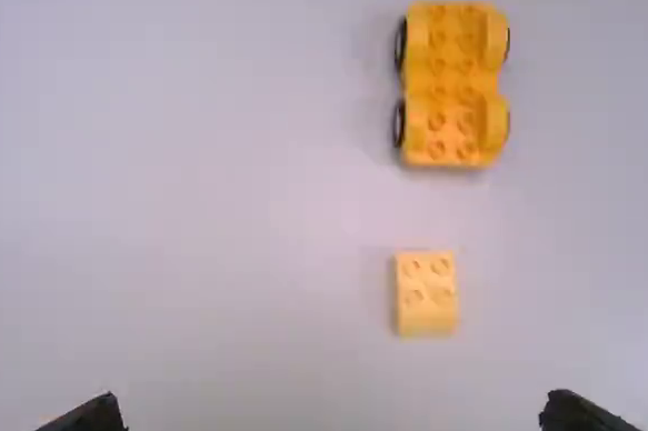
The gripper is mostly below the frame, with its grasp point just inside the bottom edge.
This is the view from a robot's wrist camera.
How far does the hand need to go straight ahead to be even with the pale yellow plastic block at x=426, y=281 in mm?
143 millimeters
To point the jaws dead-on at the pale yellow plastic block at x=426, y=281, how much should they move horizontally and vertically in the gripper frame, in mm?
right by 52 millimeters and down by 46 millimeters
